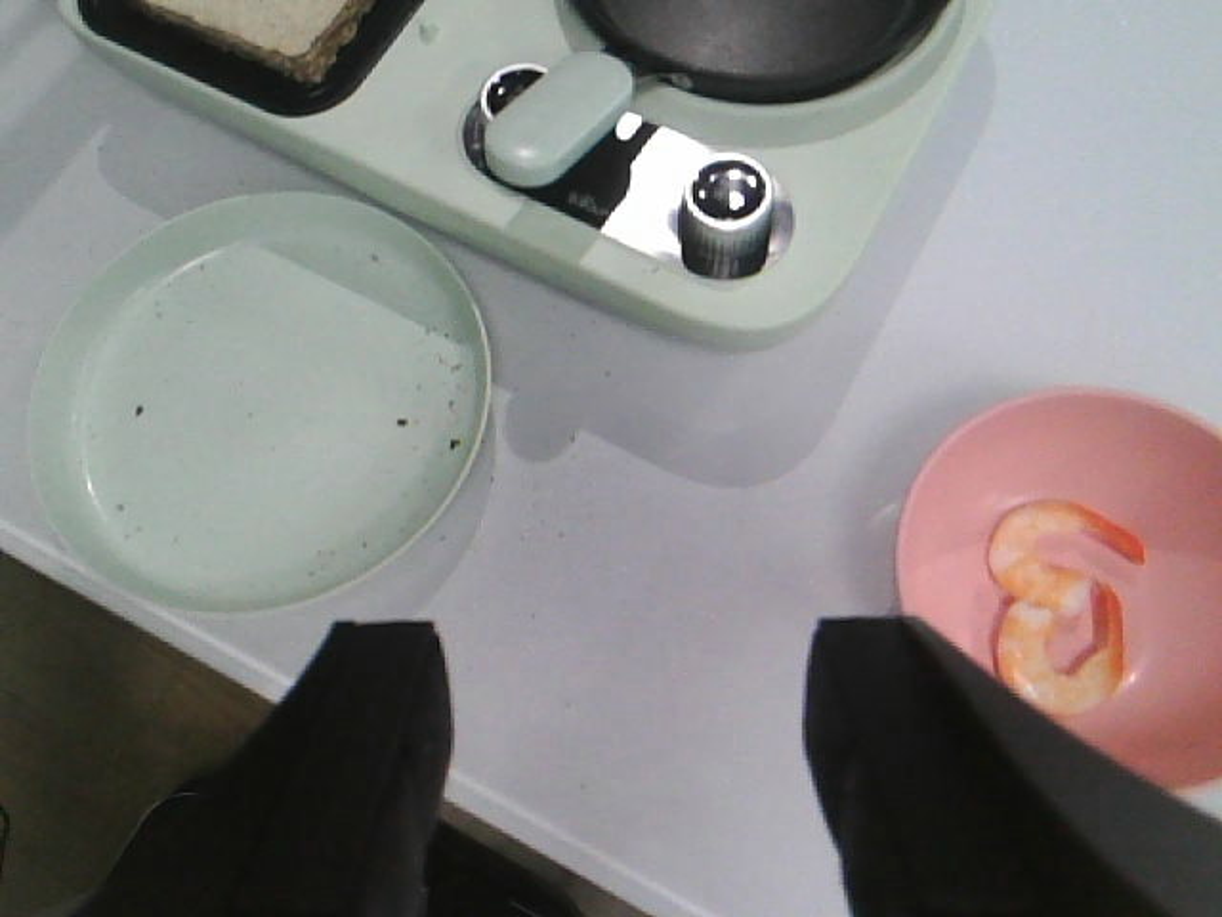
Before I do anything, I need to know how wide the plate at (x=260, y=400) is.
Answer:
Approximately 183 millimeters
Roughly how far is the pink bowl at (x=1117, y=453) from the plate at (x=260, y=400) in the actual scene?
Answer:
Approximately 333 millimeters
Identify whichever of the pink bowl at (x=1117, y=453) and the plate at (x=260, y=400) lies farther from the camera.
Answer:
The plate
